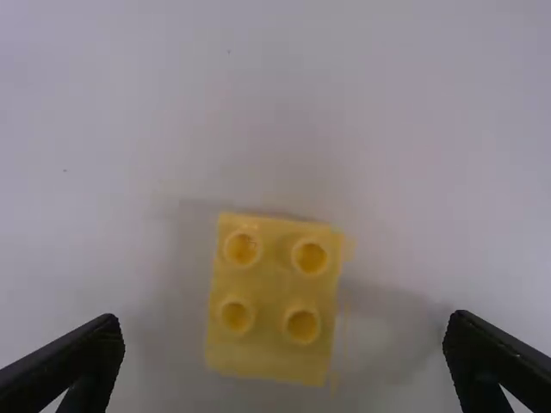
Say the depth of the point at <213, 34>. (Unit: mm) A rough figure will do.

104

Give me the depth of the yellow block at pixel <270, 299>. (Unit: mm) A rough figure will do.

87

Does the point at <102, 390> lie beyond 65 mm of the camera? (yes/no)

yes

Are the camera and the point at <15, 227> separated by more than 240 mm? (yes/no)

no

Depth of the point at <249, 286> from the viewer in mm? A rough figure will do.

87

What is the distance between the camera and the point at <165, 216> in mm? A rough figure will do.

105

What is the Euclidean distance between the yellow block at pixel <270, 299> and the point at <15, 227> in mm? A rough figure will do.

87

